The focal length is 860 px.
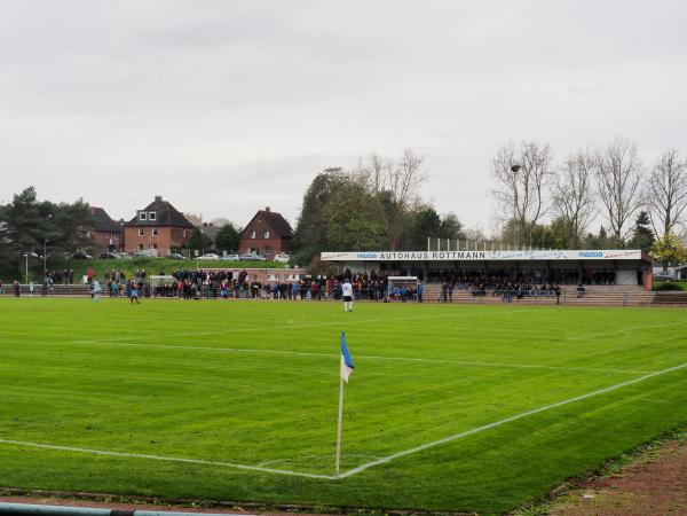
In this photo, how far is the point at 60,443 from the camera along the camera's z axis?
1195 centimetres

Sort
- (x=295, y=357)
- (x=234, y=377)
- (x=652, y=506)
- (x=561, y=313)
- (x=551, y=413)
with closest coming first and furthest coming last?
(x=652, y=506)
(x=551, y=413)
(x=234, y=377)
(x=295, y=357)
(x=561, y=313)

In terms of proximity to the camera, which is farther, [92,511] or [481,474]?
[481,474]

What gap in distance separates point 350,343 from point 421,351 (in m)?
3.22

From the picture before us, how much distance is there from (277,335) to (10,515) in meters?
23.8

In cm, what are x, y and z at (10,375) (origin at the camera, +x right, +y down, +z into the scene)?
(-714, 252, 1855)

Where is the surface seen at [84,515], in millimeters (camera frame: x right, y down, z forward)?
(-1699, 1684, 5660)

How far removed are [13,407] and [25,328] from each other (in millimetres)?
18498

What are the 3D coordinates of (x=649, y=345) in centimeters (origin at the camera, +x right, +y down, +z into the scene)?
(948, 271, 2675)

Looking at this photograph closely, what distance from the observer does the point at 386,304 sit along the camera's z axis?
60.3 m

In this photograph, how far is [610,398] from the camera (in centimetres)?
1603

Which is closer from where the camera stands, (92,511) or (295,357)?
(92,511)

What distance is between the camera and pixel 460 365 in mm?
21078

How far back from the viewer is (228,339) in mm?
27422

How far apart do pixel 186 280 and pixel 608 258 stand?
1383 inches

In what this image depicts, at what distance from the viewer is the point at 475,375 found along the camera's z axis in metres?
19.2

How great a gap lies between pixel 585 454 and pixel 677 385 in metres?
7.40

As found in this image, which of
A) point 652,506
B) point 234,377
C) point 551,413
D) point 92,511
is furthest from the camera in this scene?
point 234,377

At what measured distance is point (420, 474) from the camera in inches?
404

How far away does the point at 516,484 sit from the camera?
9.90m

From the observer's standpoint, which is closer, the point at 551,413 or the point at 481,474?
the point at 481,474

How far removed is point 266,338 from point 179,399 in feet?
40.7

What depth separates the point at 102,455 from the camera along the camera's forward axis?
11.2m
